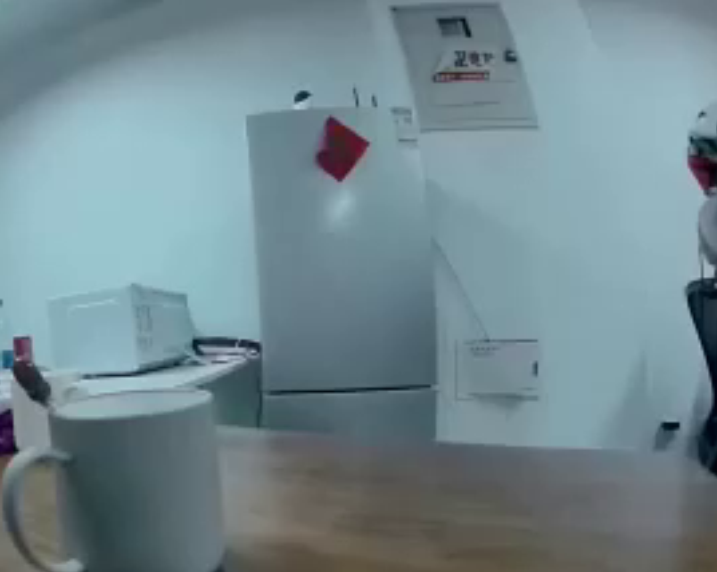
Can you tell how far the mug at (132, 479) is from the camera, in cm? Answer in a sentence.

The z-distance from the camera to the mug at (132, 479) is 12.6 centimetres.

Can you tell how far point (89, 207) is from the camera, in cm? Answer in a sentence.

The z-distance from the camera to point (89, 207) is 165.4 centimetres.

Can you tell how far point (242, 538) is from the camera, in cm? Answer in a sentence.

The z-distance from the camera to point (242, 538) is 19.7 centimetres.

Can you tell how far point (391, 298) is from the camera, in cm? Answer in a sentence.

The z-distance from the camera to point (391, 298) is 119.5 centimetres.

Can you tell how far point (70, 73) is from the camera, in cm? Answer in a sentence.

The z-distance from the camera to point (70, 73) is 175.4 centimetres.

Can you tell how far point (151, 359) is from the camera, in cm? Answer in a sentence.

The z-distance from the camera to point (151, 359) is 101.8 centimetres.

